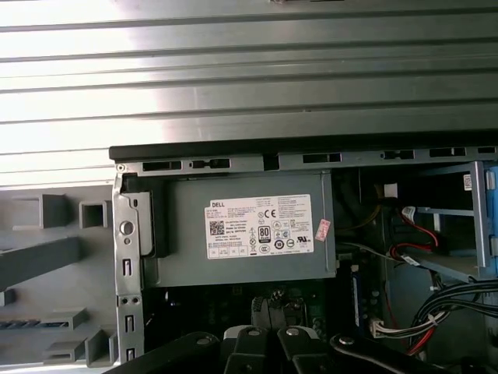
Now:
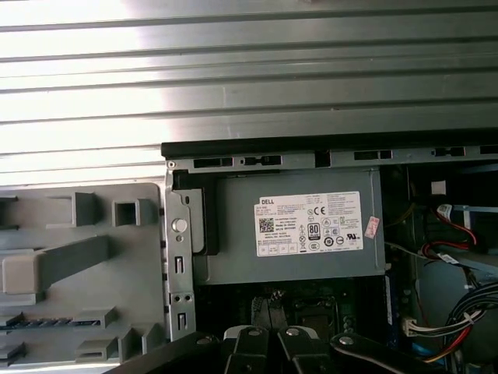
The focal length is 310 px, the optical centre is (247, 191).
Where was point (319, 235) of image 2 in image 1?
[269, 238]
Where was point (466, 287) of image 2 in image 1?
[431, 288]
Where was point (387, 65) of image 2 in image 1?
[358, 67]
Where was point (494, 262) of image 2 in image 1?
[451, 265]
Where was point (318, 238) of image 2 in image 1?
[269, 240]
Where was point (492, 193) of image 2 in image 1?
[449, 196]
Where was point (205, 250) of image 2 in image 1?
[153, 253]
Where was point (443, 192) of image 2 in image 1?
[395, 195]
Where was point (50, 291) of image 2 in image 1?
[20, 293]
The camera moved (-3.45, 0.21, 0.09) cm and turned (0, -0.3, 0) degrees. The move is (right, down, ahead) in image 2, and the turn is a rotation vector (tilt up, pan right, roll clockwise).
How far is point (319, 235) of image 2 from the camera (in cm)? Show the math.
Match in image 1: (269, 238)
Lens distortion: small
Corrected for the turn = (269, 238) rotated by (0, 0.3, 0) degrees = (271, 238)
Parallax in x = 271 − 319 = -48 px
Pixels from centre = 271 − 247 = 24 px
Depth = (focal length × move right − pixels from centre × move ahead) / parallax = (310 × (-3.45) − 24 × 0.09) / (-48) = (-1069.5 − 2.16) / (-48) = -1071.66 / (-48) = 22.3 cm
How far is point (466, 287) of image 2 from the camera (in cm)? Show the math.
Match in image 1: (431, 288)
Lens distortion: small
Corrected for the turn = (431, 288) rotated by (0, 0.3, 0) degrees = (433, 288)
Parallax in x = 433 − 466 = -33 px
Pixels from centre = 433 − 247 = 186 px
Depth = (focal length × move right − pixels from centre × move ahead) / parallax = (310 × (-3.45) − 186 × 0.09) / (-33) = (-1069.5 − 16.74) / (-33) = -1086.24 / (-33) = 32.9 cm
